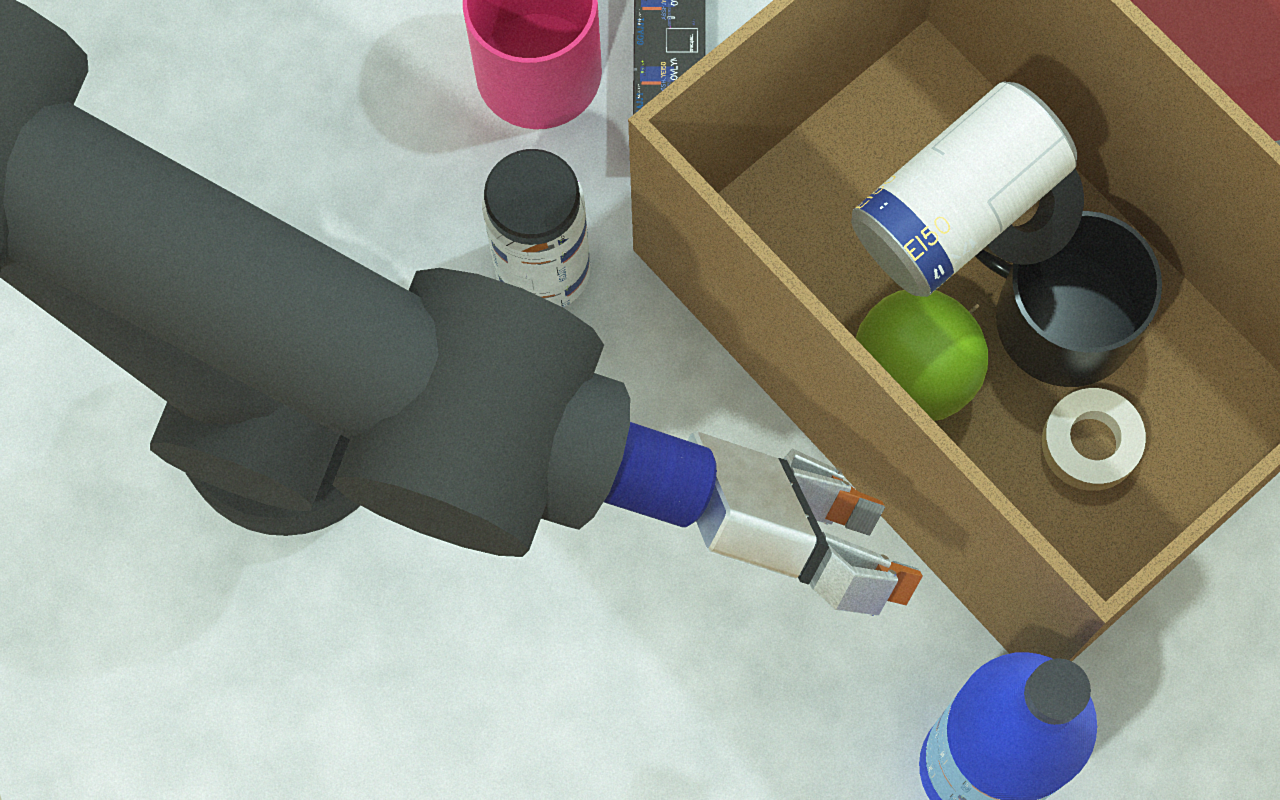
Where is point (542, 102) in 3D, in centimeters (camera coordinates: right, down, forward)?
(-6.2, -19.0, 153.1)

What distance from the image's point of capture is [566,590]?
4.888 feet

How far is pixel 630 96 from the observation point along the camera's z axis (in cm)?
158.0

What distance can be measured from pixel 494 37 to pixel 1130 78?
0.43 metres

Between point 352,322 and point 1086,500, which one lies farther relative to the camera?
point 1086,500

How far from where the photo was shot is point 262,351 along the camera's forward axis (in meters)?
1.13

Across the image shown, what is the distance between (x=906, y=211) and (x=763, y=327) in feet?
0.39

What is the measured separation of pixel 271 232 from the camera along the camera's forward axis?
113.8 centimetres

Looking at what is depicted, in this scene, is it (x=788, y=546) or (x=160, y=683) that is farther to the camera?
(x=160, y=683)

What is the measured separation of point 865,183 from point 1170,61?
0.26 m

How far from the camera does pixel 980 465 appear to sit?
59.28 inches

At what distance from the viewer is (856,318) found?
1533mm

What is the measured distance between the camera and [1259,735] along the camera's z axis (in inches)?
57.51

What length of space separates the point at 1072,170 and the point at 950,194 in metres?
0.09

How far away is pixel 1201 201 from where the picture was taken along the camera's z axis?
1440 millimetres

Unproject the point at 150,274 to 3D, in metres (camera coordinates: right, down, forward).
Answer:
(-0.228, -0.058, 1.114)

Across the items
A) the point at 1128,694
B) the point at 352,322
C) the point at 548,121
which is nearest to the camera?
the point at 352,322
